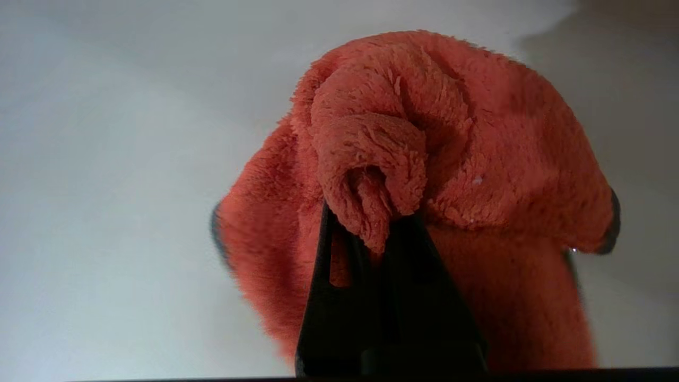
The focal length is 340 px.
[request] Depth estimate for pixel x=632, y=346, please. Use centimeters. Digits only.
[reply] 12.0
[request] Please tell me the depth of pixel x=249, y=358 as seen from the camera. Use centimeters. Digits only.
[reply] 13.0
